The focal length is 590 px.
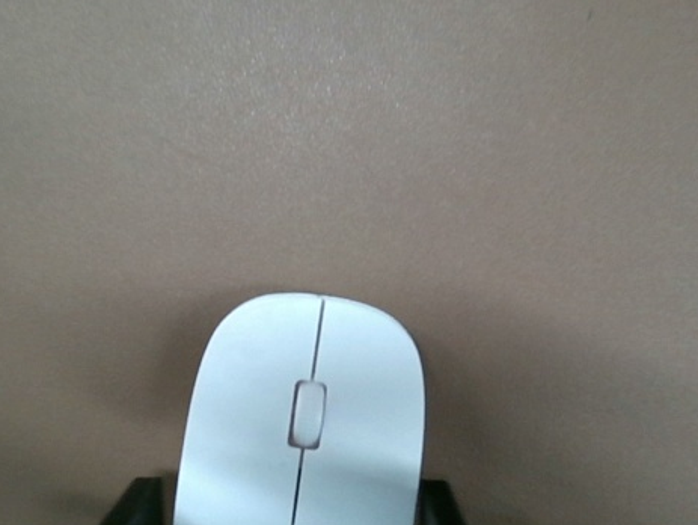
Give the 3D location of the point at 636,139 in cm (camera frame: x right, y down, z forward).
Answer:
(7.4, -3.1, 15.3)

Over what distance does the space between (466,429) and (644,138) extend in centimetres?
8.9

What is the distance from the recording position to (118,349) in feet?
0.510

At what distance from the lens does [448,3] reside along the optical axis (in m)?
0.150

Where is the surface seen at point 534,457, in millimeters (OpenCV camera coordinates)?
(50, 53, 158)

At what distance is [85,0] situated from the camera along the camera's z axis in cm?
14.9

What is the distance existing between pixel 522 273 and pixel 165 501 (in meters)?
0.115

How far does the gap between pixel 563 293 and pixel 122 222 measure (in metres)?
0.118

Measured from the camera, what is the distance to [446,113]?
152 mm

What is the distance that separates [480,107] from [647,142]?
0.144 feet

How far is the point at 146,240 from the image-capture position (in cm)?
15.3

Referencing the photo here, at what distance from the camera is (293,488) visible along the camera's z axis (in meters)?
0.142

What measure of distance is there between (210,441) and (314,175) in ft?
0.238

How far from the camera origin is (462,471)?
0.158m

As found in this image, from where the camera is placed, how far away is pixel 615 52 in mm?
151

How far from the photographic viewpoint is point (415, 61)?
0.151 meters

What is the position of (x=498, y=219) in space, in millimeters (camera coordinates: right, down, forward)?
(39, -11, 154)

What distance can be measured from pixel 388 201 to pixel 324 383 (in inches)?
1.95
